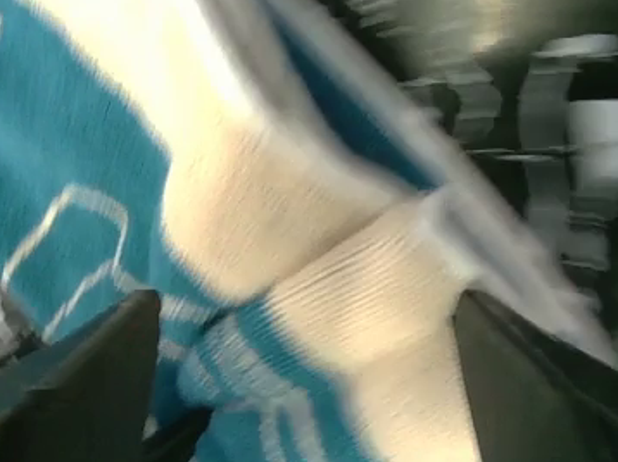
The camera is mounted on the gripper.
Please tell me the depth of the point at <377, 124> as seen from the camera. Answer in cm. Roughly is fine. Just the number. 15
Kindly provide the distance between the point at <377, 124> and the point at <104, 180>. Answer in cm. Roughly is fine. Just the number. 10
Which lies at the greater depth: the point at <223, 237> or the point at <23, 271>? point at <23, 271>
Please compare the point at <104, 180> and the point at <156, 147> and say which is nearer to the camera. point at <156, 147>
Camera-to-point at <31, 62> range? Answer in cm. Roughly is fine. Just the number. 21
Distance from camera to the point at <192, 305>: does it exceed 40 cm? no
